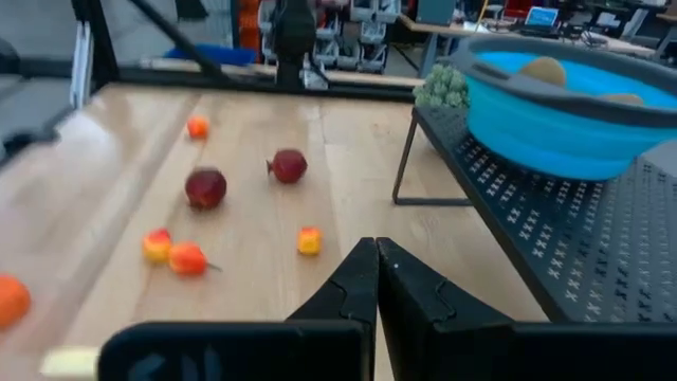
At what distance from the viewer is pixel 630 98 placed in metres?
0.289

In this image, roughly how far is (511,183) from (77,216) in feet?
1.471

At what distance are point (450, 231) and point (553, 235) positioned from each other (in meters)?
0.208

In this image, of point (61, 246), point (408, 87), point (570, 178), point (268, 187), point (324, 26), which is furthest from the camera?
point (324, 26)

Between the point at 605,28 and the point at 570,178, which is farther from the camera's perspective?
the point at 605,28

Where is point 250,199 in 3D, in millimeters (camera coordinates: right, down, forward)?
(-115, 8, 441)

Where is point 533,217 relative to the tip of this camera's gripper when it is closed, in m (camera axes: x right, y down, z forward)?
(0.129, -0.001, 0.136)

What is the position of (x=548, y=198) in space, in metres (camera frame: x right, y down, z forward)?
(0.165, 0.004, 0.269)

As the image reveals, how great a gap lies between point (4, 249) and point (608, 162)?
550mm

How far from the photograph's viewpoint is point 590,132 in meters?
0.239

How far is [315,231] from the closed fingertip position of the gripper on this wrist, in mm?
267

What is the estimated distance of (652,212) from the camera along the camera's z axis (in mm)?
270

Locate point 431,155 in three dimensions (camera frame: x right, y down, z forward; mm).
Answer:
(158, -66, 596)

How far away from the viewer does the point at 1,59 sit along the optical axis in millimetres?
655

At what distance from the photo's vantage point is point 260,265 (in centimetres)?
35.6

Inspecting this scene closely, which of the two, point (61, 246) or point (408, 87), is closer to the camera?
point (61, 246)

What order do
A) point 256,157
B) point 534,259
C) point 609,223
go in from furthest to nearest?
point 256,157, point 609,223, point 534,259

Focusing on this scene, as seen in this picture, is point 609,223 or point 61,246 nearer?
point 609,223

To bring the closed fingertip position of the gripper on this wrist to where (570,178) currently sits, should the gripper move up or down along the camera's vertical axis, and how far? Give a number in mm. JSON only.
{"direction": "up", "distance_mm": 31}

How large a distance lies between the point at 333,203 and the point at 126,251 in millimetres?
241

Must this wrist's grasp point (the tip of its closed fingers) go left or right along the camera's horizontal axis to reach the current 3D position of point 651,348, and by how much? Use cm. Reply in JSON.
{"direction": "right", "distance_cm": 2.0}

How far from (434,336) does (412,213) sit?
0.410 m

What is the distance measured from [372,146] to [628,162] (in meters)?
0.370

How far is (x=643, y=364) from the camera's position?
3.4 cm

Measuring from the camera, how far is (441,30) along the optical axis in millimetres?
2150

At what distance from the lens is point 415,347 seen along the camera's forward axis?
66mm

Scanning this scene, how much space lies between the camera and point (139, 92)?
0.663m
